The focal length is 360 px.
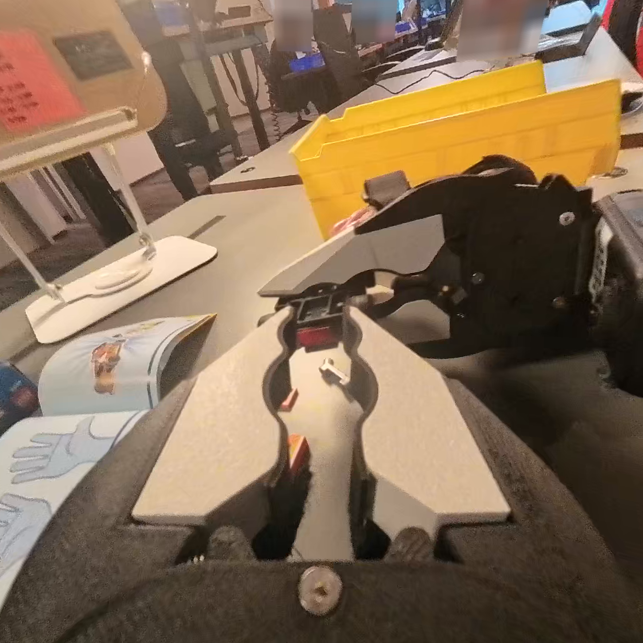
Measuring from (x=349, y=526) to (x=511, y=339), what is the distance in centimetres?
12.7

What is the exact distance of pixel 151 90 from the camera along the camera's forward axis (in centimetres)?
46.2

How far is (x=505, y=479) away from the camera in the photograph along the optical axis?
2.65 inches

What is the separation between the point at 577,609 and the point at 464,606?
1.8 centimetres

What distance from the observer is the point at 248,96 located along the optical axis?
300.6cm

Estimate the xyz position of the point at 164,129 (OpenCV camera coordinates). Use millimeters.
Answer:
(-1046, -1263, 2506)

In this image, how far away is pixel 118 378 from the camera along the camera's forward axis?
0.261 meters

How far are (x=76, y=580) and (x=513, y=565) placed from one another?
0.223 ft

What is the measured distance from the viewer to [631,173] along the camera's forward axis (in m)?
0.391

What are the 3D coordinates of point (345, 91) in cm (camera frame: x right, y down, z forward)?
(13.2, -122.1, 202.5)

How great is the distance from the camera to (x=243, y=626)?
0.143 feet

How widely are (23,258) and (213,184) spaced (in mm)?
440

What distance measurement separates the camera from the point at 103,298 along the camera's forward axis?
17.38 inches

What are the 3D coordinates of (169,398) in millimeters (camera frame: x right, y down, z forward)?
(-38, 20, 88)

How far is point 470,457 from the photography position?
7.2 cm

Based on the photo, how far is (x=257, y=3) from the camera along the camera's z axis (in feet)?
16.549
